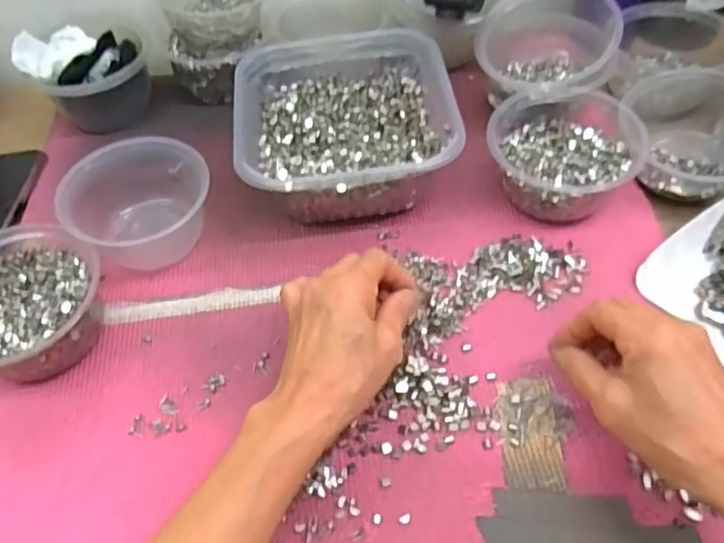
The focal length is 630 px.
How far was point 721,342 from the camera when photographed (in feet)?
1.412

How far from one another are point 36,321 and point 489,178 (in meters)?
0.360

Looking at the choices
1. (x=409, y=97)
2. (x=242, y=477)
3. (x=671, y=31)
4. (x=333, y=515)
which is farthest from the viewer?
(x=671, y=31)

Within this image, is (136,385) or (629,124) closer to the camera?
(136,385)

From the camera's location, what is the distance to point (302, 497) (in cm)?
38.6

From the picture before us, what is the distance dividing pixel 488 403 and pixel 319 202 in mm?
196

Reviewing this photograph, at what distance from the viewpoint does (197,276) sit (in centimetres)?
49.8

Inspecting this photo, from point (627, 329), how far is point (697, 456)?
2.74 inches

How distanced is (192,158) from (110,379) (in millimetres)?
183

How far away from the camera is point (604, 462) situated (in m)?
0.386

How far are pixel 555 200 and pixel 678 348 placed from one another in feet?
0.598

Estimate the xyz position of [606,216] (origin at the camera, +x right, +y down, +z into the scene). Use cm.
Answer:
(19.7, -4.5, 50.6)

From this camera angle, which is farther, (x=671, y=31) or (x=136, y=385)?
(x=671, y=31)

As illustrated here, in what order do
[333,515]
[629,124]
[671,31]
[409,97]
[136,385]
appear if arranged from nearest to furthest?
[333,515] → [136,385] → [629,124] → [409,97] → [671,31]

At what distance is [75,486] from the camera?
1.319 ft

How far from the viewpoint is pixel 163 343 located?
1.510 ft

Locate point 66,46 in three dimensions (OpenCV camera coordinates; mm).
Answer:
(-282, -215, 597)

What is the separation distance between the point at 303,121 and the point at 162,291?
0.625 feet

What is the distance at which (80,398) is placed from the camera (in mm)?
438

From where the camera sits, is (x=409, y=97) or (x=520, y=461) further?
(x=409, y=97)

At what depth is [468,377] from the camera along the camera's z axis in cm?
42.4

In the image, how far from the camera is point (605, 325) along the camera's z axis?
34.5cm

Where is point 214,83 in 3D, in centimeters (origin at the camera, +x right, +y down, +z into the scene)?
(-14.1, -18.0, 59.9)
